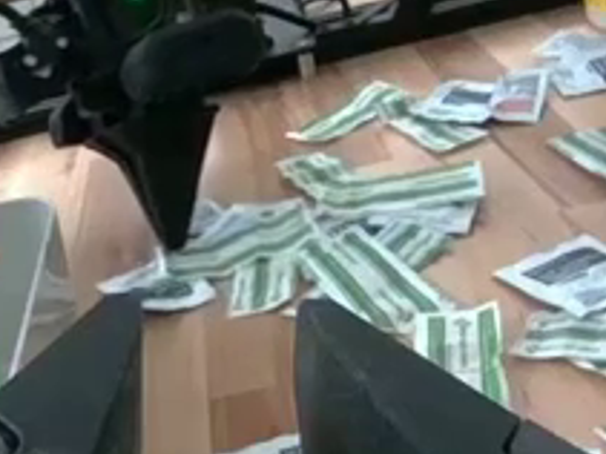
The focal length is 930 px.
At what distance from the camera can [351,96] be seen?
699 mm

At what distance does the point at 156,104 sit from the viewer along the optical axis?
46.9cm

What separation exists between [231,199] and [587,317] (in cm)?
24.2

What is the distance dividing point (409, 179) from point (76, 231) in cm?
20.9

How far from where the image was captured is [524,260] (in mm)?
456

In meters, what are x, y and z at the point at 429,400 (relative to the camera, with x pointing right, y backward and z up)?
(0.010, -0.082, -0.015)

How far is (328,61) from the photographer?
0.785 meters

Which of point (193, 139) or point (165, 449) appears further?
point (193, 139)

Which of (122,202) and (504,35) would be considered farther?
(504,35)

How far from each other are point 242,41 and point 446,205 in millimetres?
148

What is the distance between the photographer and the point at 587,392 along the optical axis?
36.5 centimetres

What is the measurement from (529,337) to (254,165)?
27.0 cm

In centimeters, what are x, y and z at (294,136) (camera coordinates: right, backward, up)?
(-0.8, -65.0, 6.3)

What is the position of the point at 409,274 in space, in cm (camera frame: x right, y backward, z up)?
(4.8, -46.2, -2.2)

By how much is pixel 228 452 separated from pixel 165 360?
0.078 m

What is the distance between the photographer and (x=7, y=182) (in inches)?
27.04

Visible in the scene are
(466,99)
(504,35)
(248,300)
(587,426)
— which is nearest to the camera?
(587,426)

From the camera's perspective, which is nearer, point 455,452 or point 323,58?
point 455,452

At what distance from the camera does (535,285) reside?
0.433 m

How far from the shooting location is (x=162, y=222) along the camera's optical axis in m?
0.501

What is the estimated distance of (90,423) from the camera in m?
0.071

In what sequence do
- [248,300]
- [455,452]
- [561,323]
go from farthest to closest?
[248,300] > [561,323] > [455,452]

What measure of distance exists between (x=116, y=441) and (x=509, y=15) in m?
0.758
